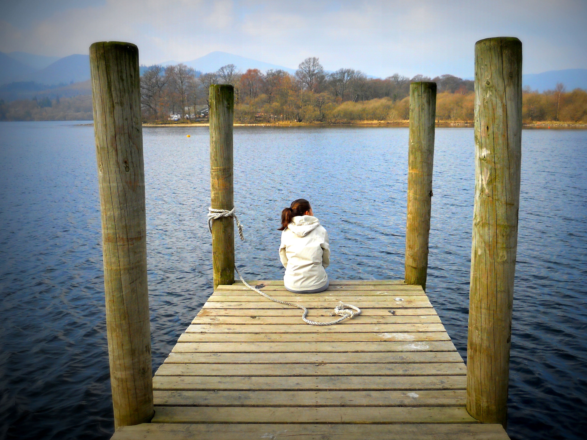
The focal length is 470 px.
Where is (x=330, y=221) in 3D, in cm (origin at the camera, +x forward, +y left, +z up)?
(1739, -138, -5)

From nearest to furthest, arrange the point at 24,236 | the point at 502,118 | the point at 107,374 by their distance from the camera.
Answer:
the point at 502,118 → the point at 107,374 → the point at 24,236

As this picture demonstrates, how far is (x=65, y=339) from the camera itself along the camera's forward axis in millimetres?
8458

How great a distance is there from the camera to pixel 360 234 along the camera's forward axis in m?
15.4

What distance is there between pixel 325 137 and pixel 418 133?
61096 millimetres

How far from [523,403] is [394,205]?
14423 millimetres

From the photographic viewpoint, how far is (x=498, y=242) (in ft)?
11.1

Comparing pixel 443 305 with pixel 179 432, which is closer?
pixel 179 432

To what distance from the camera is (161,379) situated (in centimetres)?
449

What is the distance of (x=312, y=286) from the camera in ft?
22.1

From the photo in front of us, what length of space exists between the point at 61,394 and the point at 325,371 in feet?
14.1

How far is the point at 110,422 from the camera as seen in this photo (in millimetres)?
6171

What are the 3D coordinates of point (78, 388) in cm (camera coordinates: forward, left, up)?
(693, 303, -239)

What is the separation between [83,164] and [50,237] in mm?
23555

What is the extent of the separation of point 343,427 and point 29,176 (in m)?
32.0

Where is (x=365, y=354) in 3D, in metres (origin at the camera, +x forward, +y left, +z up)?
(4.90, -0.74, -1.39)

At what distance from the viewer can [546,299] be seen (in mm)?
9688

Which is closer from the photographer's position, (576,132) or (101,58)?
(101,58)

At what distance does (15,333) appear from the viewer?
8785 mm

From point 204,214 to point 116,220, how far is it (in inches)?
605

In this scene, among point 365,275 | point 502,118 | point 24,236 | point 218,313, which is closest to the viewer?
point 502,118

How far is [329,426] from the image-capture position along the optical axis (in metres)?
3.61

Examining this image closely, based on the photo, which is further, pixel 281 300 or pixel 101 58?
pixel 281 300
